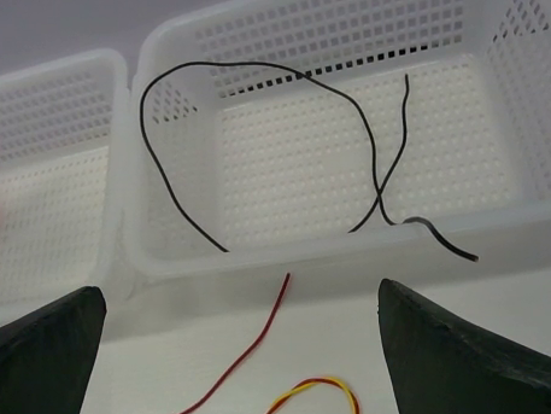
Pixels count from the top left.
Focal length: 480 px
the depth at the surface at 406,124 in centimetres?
Around 45.9cm.
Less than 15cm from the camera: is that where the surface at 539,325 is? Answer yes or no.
No.
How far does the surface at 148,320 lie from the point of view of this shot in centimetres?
Around 43.0cm.
